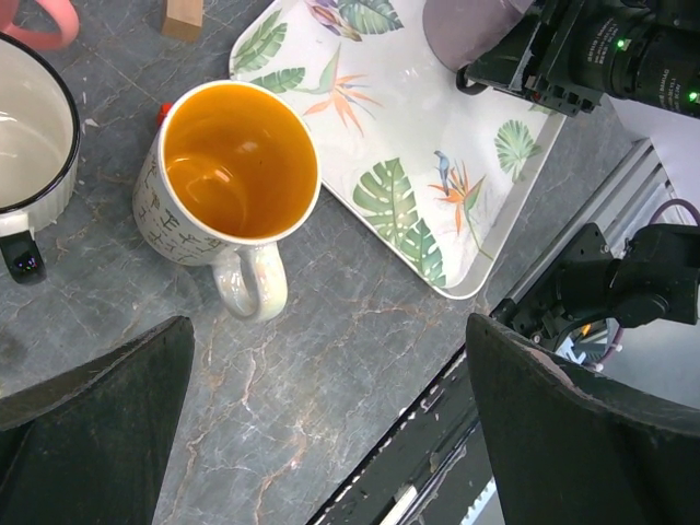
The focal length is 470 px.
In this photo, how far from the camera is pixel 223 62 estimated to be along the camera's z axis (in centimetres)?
36.7

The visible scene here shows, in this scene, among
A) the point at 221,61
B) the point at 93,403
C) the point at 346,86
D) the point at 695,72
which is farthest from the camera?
the point at 346,86

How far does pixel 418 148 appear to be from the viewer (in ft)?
1.484

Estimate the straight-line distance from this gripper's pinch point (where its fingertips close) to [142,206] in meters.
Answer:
0.179

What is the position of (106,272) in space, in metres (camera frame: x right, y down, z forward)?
(-0.163, 0.007, 0.309)

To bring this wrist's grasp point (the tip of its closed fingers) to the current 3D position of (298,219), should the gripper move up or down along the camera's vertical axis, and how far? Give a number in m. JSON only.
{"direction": "up", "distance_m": 0.042}

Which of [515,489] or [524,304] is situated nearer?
[515,489]

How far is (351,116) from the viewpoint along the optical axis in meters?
0.417

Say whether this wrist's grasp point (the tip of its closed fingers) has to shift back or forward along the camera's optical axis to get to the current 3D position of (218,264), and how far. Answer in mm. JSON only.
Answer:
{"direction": "forward", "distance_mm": 151}

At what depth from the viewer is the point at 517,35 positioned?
389 millimetres

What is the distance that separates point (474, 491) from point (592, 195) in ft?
1.267

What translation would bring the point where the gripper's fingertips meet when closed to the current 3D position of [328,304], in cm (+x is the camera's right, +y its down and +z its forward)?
(-1.1, 1.6, 24.4)

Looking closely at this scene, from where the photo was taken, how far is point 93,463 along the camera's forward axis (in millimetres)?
85

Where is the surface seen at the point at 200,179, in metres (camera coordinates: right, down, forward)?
(-0.109, -0.060, 0.340)

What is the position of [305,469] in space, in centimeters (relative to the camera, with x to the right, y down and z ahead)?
(-3.5, 16.2, 36.8)

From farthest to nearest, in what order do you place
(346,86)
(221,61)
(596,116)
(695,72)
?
(596,116), (346,86), (221,61), (695,72)

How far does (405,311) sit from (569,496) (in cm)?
34.9

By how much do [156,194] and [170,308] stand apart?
4.56 inches

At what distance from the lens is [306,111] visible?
0.395 meters

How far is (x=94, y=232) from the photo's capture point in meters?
0.308

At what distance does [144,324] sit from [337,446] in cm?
18.1

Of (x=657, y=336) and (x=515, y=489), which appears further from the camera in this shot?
(x=657, y=336)

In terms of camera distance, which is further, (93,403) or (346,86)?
(346,86)

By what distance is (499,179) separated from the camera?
0.507 m

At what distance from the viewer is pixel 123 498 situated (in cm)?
9.6

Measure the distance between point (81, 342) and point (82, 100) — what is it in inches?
6.40

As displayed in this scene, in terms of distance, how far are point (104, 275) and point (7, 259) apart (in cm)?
9.7
